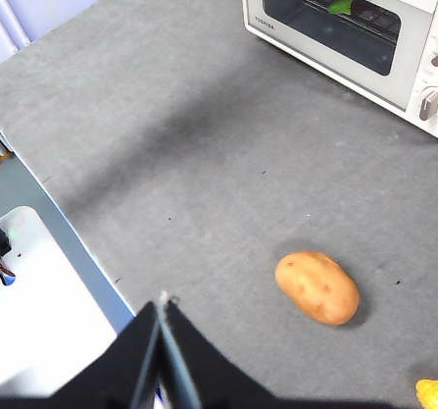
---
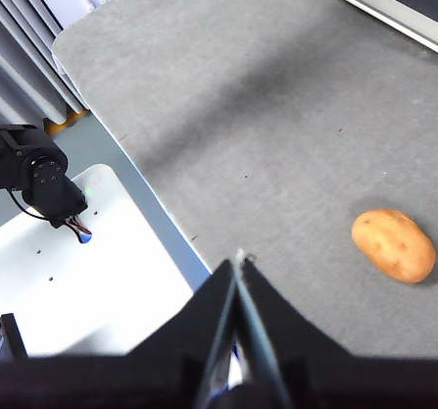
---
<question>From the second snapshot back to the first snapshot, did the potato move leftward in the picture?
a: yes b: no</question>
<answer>a</answer>
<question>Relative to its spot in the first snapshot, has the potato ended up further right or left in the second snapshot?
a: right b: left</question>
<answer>a</answer>
